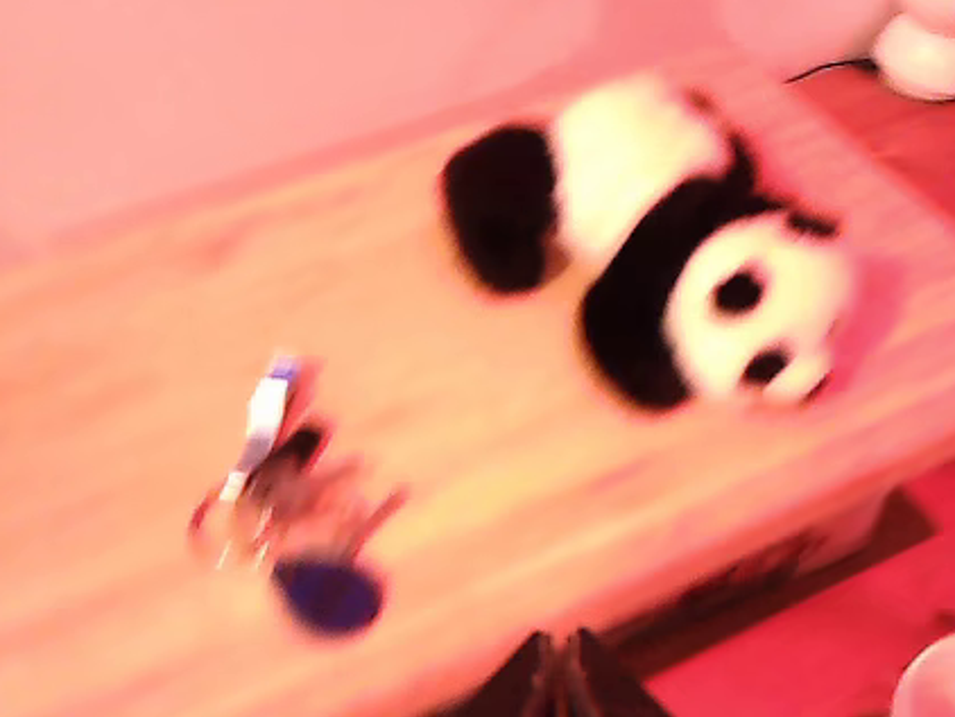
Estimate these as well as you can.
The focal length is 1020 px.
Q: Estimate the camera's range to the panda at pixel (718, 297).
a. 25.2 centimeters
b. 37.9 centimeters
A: b. 37.9 centimeters
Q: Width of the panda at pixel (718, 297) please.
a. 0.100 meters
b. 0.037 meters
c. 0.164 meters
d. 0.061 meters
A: a. 0.100 meters
